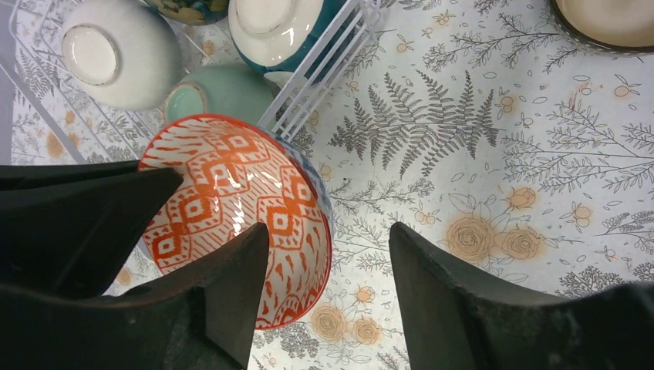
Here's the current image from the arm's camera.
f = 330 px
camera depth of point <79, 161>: 18.8 inches
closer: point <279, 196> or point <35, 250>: point <35, 250>
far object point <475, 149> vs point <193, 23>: point <193, 23>
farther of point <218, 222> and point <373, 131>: point <373, 131>
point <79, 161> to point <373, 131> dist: 17.0 inches
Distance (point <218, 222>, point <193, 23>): 9.6 inches
